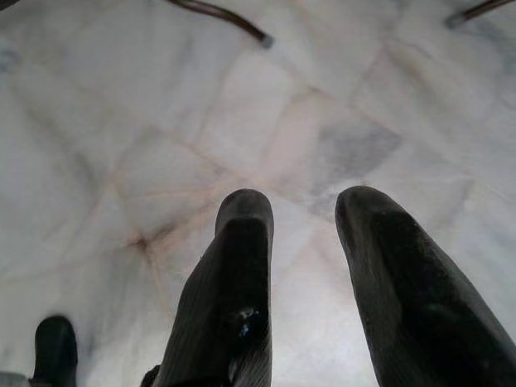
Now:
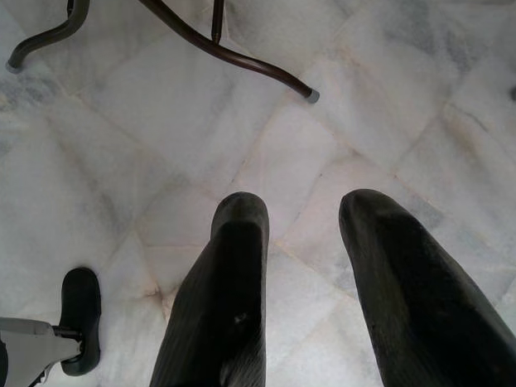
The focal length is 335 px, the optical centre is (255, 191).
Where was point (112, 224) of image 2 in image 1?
[88, 180]
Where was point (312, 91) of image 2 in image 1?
[267, 36]
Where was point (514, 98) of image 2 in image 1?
[450, 26]
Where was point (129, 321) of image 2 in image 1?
[116, 271]
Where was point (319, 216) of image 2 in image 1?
[287, 150]
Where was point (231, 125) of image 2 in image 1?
[194, 76]
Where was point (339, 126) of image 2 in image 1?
[295, 67]
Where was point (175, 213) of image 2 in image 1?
[149, 163]
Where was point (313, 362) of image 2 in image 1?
[300, 287]
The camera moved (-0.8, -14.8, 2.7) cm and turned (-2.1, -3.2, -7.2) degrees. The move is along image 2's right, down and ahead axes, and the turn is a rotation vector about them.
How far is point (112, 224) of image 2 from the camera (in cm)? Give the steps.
Same point in image 1: (88, 180)
Lens distortion: small
Corrected for the turn = (88, 180) rotated by (2.1, 3.2, 7.2) degrees = (114, 149)
Disparity in y = 149 - 224 = -75 px
Pixels from centre = 149 - 191 = -42 px
Depth = (focal length * move down - pixels from centre * move ahead) / disparity = (335 * (-14.8) - (-42) * 2.7) / (-75) = (-4958 - (-113.4)) / (-75) = -4844.6 / (-75) = 64.6 cm
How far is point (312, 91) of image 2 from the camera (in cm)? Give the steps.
Same point in image 1: (267, 36)
Lens distortion: small
Corrected for the turn = (267, 36) rotated by (2.1, 3.2, 7.2) degrees = (307, 24)
Disparity in y = 24 - 91 = -67 px
Pixels from centre = 24 - 191 = -167 px
Depth = (focal length * move down - pixels from centre * move ahead) / disparity = (335 * (-14.8) - (-167) * 2.7) / (-67) = (-4958 - (-450.9)) / (-67) = -4507.1 / (-67) = 67.3 cm
